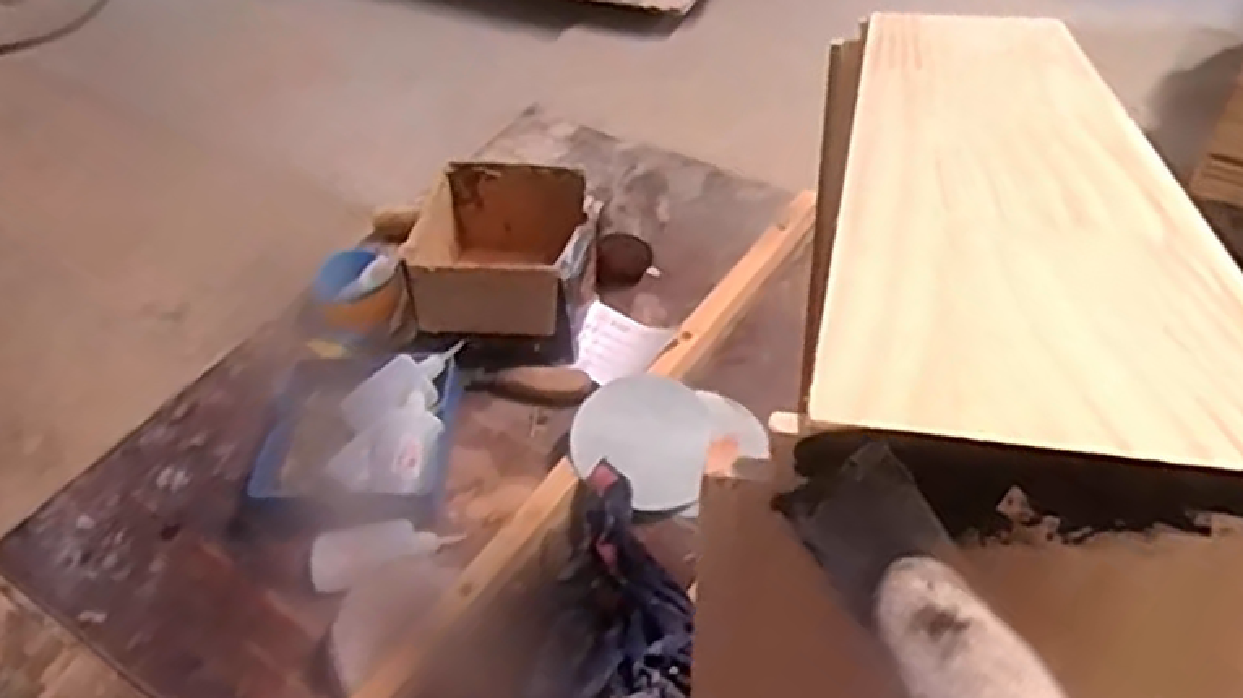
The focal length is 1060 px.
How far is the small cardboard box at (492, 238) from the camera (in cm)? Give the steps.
Endpoints: (402, 245), (568, 244)
Actual size ≈ 14.3 cm
Size in pixels = √((568 − 402)² + (245 − 244)²) = 166 px
Distance from the camera = focal length × actual size / size in pixels = 1060 × 14.3 / 166 = 91.3 cm
